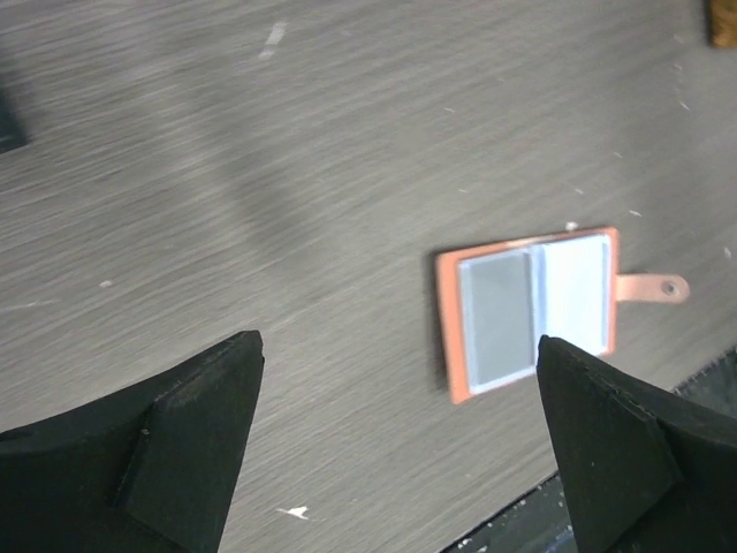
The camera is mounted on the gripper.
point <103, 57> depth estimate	25.6cm
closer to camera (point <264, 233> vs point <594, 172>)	Point <264, 233>
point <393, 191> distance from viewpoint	31.7cm
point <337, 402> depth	33.1cm
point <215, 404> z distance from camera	11.4cm
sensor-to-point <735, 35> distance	36.1cm
